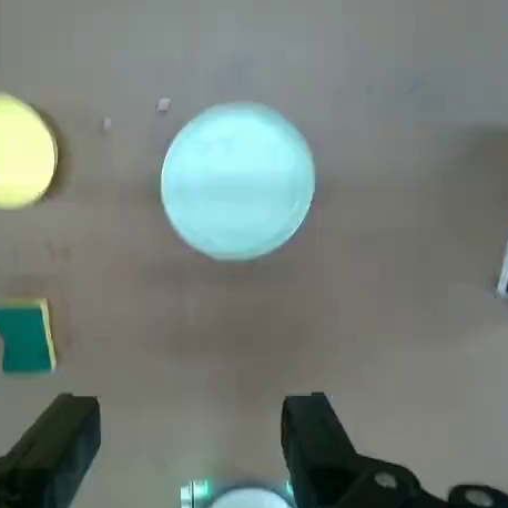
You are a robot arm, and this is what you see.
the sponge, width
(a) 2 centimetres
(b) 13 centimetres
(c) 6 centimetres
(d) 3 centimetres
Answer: (c) 6 centimetres
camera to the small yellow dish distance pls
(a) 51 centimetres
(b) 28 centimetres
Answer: (a) 51 centimetres
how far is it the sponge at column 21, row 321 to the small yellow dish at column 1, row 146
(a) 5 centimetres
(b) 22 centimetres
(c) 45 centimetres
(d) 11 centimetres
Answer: (b) 22 centimetres
